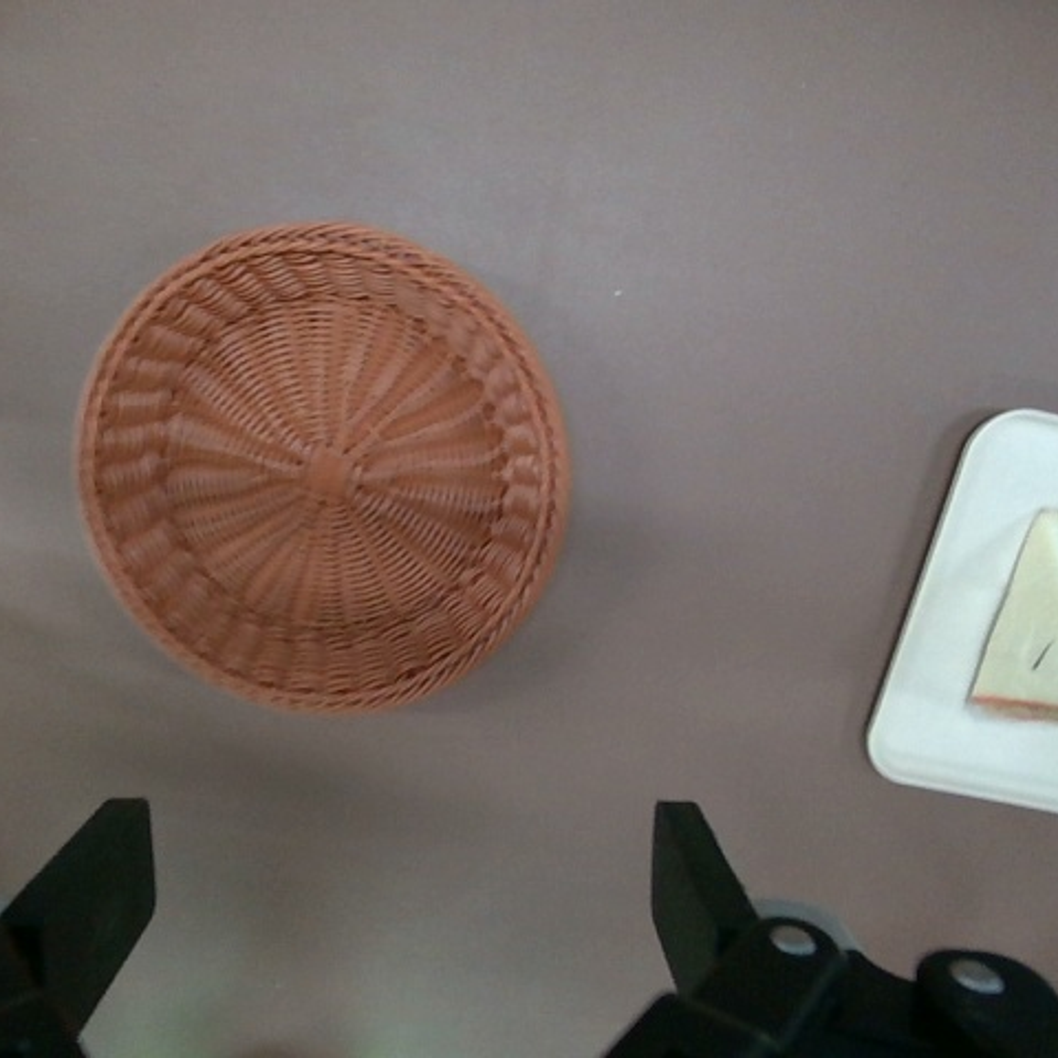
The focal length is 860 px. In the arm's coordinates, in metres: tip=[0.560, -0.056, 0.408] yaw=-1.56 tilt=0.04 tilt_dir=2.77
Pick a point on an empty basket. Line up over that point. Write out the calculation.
Empty basket: at (327, 463)
Spot straight below the gripper: (459, 498)
Offset right in the picture: about -0.084 m
Offset up in the picture: about 0.023 m
Picture right, in the arm's axes = (cos(yaw), sin(yaw)) = (cos(-1.56), sin(-1.56)) = (0.011, -1.000)
Picture up, in the arm's axes = (-sin(yaw), cos(yaw)) = (1.000, 0.011)
Move = offset right * picture right + offset up * picture up = -0.084 * (0.011, -1.000) + 0.023 * (1.000, 0.011) = (0.022, 0.084) m
New position = tip + move = (0.560, -0.056) + (0.022, 0.084) = (0.582, 0.028) m
Length of the move = sqrt(0.022^2 + 0.084^2) = 0.087 m
Lined up before moving (within 0.02 m)? 0.087 >= 0.02, so no
